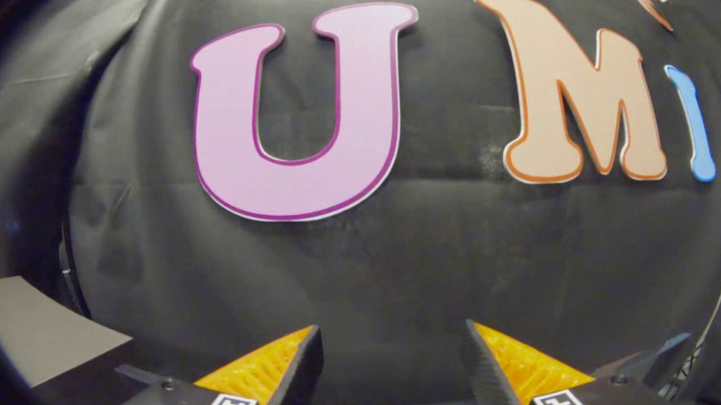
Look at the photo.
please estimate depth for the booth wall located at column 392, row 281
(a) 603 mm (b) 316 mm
b
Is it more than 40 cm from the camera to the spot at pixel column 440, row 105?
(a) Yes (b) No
b
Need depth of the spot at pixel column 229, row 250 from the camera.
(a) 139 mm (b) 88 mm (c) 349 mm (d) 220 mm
c
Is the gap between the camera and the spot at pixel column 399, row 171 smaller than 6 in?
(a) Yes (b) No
b
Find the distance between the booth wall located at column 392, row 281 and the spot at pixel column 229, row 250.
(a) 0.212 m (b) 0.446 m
a
